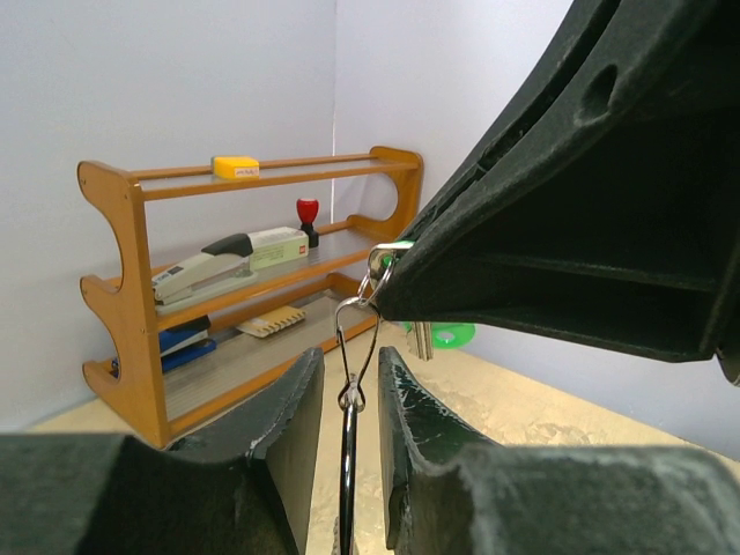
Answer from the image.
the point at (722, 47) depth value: 6.1 centimetres
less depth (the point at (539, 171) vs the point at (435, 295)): the point at (539, 171)
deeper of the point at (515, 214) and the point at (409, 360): the point at (409, 360)
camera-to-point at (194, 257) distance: 52.2 centimetres
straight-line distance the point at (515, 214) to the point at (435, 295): 3.3 centimetres
